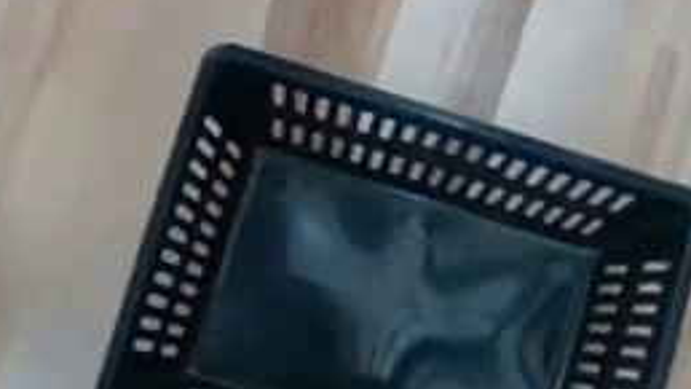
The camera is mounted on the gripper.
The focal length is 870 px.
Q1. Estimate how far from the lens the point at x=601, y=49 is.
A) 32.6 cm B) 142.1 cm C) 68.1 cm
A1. A

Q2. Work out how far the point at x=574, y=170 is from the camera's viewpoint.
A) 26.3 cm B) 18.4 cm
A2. A

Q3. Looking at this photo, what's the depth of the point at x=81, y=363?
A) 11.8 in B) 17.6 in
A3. A

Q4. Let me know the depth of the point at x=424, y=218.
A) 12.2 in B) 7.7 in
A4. A

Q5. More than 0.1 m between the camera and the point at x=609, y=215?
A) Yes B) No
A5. A

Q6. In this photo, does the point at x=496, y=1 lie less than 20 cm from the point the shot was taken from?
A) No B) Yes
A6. A

